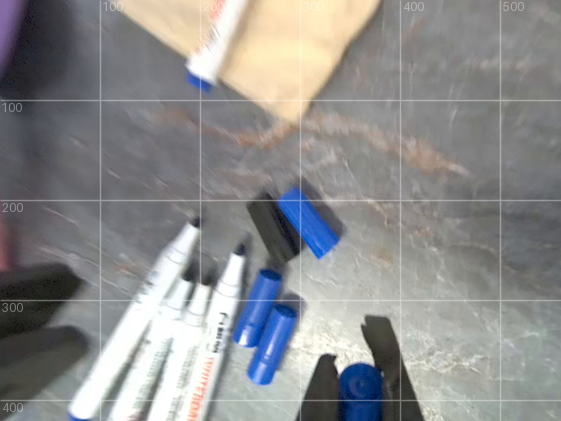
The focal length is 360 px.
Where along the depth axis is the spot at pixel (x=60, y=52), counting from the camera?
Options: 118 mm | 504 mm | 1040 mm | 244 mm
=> 244 mm
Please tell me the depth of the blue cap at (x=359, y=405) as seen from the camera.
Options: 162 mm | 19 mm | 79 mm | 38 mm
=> 79 mm
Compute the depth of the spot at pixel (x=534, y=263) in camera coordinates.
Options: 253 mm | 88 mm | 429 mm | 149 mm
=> 149 mm
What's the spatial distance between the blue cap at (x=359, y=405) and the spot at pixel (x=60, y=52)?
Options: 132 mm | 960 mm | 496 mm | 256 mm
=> 256 mm
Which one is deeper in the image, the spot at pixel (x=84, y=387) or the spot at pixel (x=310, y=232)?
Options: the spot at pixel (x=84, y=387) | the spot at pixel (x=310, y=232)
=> the spot at pixel (x=84, y=387)
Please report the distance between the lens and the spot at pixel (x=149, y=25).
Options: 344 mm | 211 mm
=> 211 mm
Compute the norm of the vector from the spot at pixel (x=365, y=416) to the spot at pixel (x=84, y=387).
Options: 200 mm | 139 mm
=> 200 mm
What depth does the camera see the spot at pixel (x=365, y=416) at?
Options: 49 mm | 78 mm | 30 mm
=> 78 mm
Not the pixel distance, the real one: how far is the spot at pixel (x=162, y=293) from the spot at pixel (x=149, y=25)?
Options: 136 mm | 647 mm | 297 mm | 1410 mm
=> 136 mm
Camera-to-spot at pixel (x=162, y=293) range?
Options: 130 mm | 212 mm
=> 212 mm
